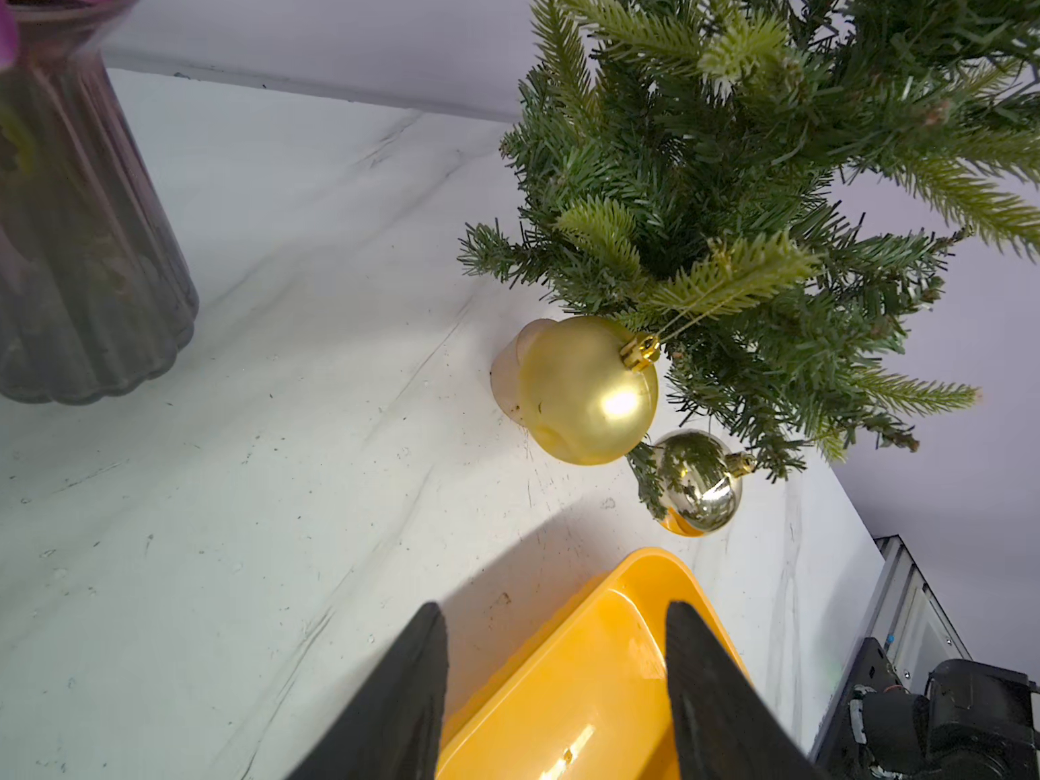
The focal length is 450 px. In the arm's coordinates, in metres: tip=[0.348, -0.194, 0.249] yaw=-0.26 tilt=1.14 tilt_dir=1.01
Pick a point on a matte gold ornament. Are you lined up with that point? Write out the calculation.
Matte gold ornament: pixel (576, 380)
Going straight down, the gripper lands at: (342, 666)
Gap right in the image ≈ 0.022 m
Gap up in the image ≈ 0.077 m
Image right, in the arm's axes = (cos(yaw), sin(yaw)) = (cos(-0.26), sin(-0.26)) = (0.966, -0.257)
Image up, in the arm's axes = (-sin(yaw), cos(yaw)) = (0.257, 0.966)
Move = gap right × image right + gap up × image up = 0.022 × (0.966, -0.257) + 0.077 × (0.257, 0.966) = (0.041, 0.069) m
Goal = tip + move = (0.348, -0.194) + (0.041, 0.069) = (0.389, -0.125) m
Distance to move = √(0.041² + 0.069²) = 0.080 m
Lined up (within 0.02 m)? 0.080 ≥ 0.02, so no
